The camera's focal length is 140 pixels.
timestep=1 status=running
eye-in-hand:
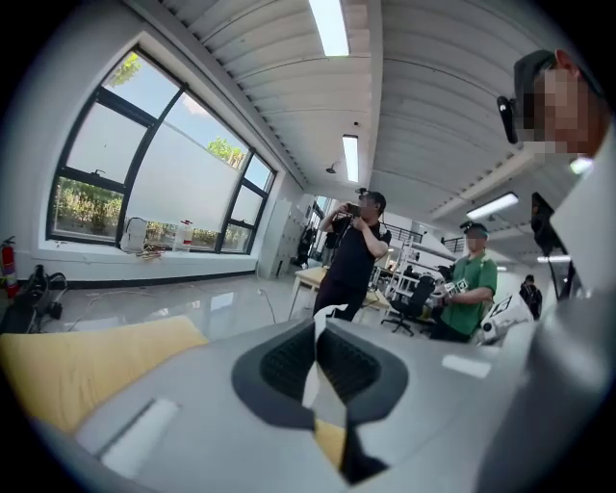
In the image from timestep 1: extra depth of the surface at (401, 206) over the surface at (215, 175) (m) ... 1.50
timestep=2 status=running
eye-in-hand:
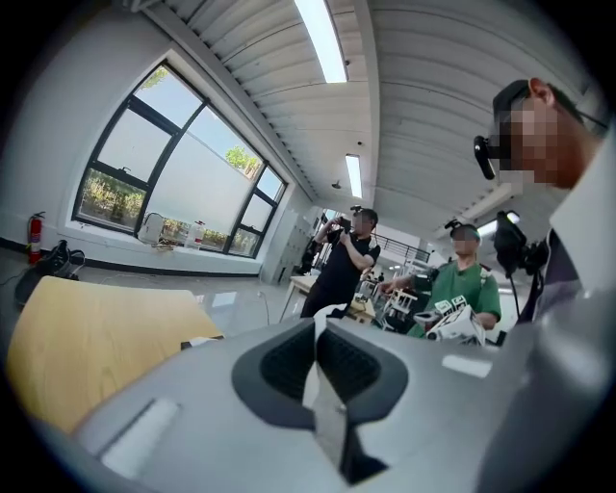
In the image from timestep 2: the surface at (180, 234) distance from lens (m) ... 1.81
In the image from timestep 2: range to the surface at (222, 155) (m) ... 1.98
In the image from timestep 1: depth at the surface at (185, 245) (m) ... 1.66
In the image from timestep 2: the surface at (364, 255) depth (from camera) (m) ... 1.18
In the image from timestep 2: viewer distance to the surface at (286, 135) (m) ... 2.19
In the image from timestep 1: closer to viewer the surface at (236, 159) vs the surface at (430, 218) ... surface at (236, 159)
